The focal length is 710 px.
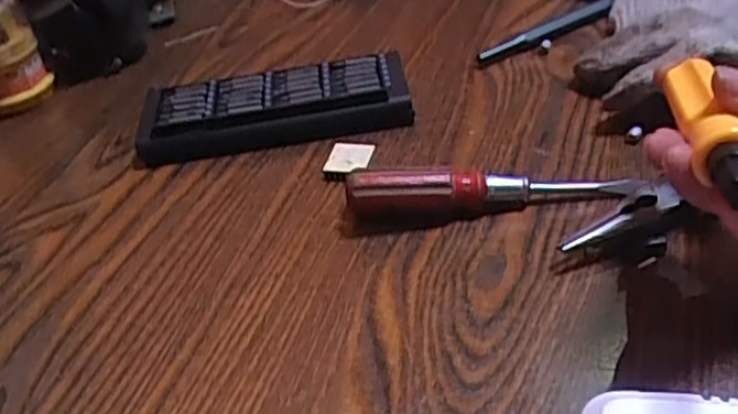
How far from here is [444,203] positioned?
0.331 meters

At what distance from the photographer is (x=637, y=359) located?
0.272 metres

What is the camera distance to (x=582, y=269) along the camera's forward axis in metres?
0.305

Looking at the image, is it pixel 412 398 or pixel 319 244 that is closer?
pixel 412 398

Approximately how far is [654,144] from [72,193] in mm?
303

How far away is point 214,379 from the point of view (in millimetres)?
285

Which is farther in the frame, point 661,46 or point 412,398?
point 661,46

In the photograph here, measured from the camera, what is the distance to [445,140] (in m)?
0.387

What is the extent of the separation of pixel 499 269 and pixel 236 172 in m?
0.158

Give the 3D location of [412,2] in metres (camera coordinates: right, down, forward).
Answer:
(0.031, -0.147, 0.513)

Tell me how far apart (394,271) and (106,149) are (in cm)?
20.8

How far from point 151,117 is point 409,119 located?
14.9cm

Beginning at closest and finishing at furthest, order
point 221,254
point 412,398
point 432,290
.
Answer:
point 412,398
point 432,290
point 221,254

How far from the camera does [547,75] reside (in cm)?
41.5

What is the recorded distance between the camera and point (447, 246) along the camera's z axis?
32.6 cm

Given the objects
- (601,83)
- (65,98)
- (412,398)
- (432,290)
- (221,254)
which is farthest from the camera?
(65,98)

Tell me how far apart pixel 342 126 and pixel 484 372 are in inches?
6.85

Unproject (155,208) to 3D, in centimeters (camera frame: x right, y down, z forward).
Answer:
(-11.1, 0.1, 37.2)

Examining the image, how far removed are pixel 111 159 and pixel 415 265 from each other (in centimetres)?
20.2

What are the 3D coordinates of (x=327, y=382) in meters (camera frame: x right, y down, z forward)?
(-0.016, 0.068, 0.277)

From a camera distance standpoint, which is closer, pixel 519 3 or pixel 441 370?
pixel 441 370

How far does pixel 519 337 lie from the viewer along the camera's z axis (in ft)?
0.928

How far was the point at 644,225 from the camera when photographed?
0.307 m
